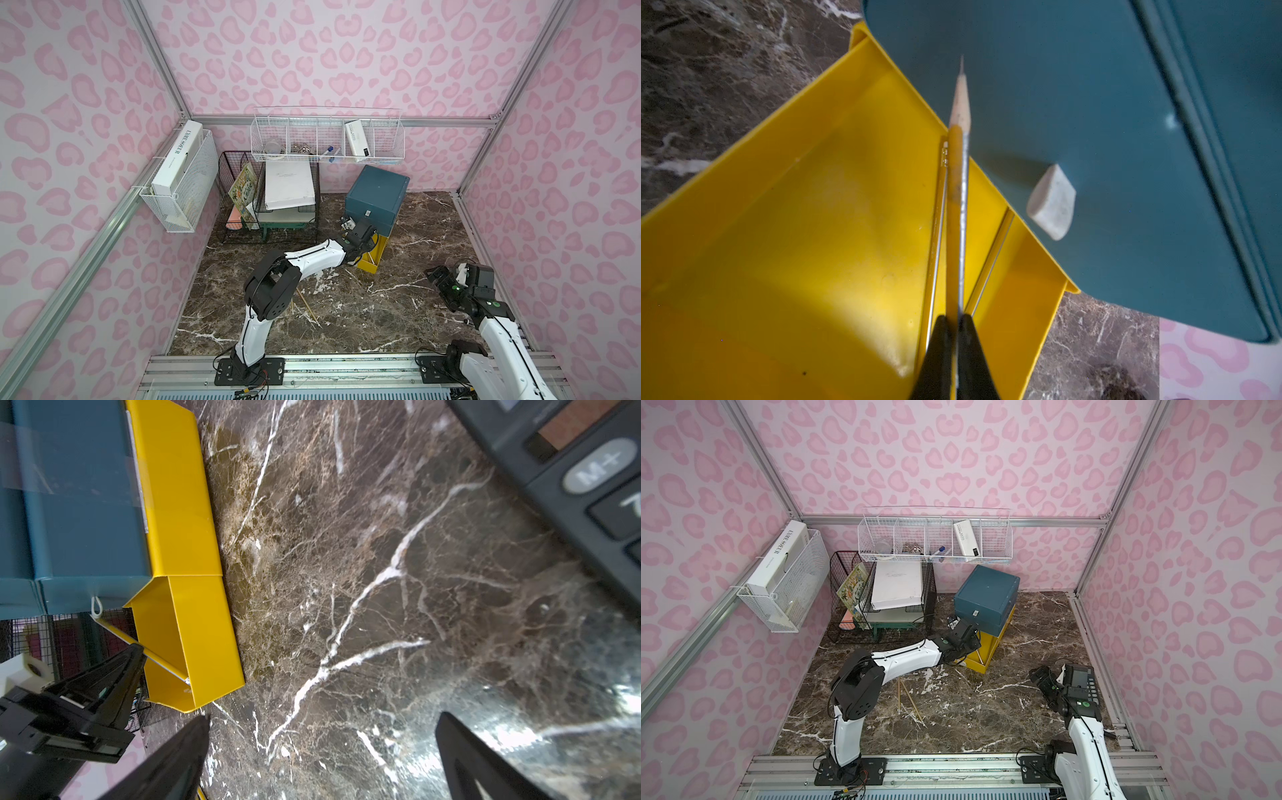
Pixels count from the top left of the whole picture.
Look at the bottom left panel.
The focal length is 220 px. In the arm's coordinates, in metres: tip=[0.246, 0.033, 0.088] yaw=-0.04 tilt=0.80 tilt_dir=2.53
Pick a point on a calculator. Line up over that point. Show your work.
Calculator: at (571, 468)
Spot straight below the gripper: (393, 672)
Error right in the picture ≈ 0.073 m
Error up in the picture ≈ 0.096 m
Picture right, in the arm's axes = (cos(yaw), sin(yaw)) = (cos(-0.04), sin(-0.04)) = (0.999, -0.040)
Picture up, in the arm's axes = (-sin(yaw), cos(yaw)) = (0.040, 0.999)
Move = error right · picture right + error up · picture up = 0.073 · (0.999, -0.040) + 0.096 · (0.040, 0.999) = (0.077, 0.093) m
Goal = tip + move = (0.246, 0.033) + (0.077, 0.093) = (0.323, 0.126) m
Distance to move = √(0.077² + 0.093²) = 0.121 m
Already lined up (within 0.02 m)? 0.121 ≥ 0.02, so no
